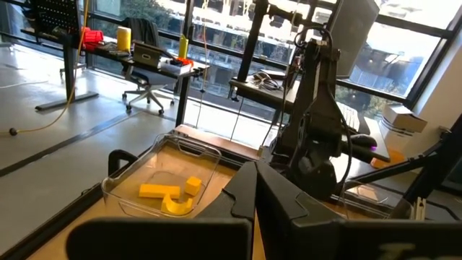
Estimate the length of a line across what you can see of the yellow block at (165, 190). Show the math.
True size ≈ 9.4 cm
Edge pixels: (139, 190), (180, 191)
Size in pixels = √((180 - 139)² + (191 - 190)²) = 41 px
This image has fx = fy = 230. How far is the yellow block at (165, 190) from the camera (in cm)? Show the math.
Depth = focal length × true size / size in pixels = 230 × 9.4 / 41 = 52.7 cm
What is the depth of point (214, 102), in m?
3.65
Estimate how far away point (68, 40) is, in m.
2.01
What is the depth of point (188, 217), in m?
0.53
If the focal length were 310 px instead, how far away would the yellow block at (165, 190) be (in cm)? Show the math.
Depth = focal length × true size / size in pixels = 310 × 9.4 / 41 = 71.1 cm
